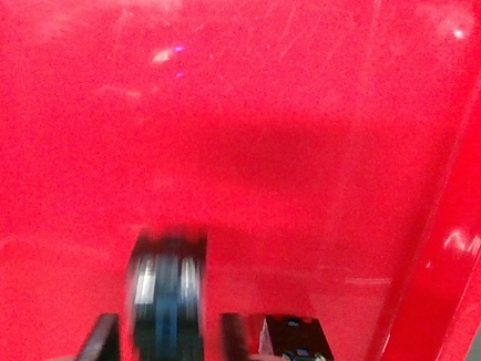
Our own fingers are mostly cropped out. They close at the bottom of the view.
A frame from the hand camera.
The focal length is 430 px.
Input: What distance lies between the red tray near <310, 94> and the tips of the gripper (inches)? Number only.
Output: 5.0
